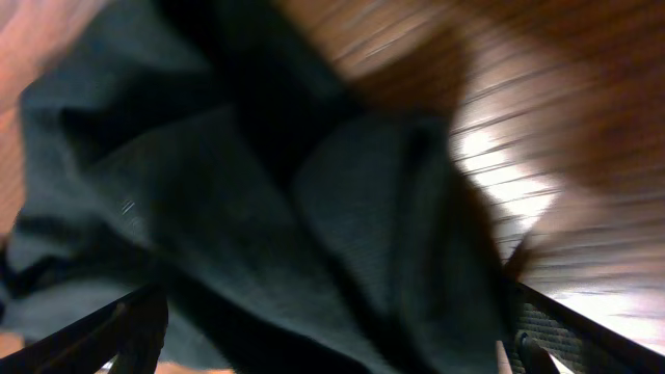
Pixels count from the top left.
### How far ahead of the fingertips, in the direction they point, is the black garment @ (306, 232)?
Looks like 0.010 meters.

### how much do we shift the wrist sideways to center the fingers on the black garment @ (306, 232)
I'd say 0.007 meters to the left.

### In the camera's picture, would you move the gripper up or down to point at the black garment @ (306, 232)?
Up, in the camera frame.

